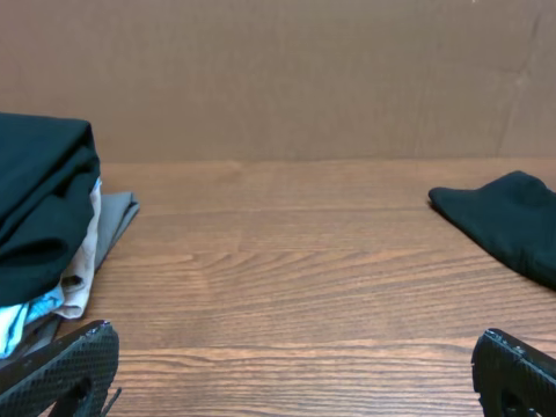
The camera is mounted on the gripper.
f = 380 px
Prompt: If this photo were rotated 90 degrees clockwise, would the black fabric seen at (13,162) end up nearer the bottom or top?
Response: top

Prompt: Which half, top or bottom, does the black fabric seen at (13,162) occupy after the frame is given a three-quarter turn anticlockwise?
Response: top

